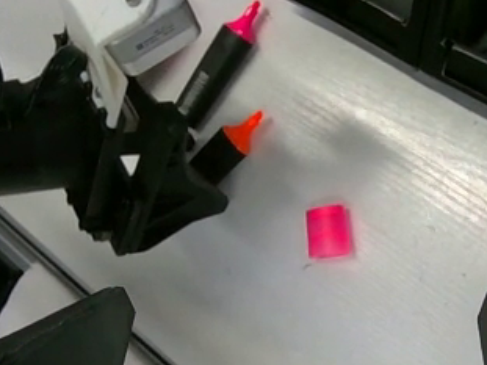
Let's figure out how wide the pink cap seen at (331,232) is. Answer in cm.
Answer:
Roughly 2.7 centimetres
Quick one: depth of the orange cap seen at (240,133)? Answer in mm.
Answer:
Roughly 418 millimetres
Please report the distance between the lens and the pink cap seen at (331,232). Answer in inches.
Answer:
Roughly 14.9 inches
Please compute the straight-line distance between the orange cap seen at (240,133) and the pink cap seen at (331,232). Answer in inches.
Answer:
Roughly 3.9 inches
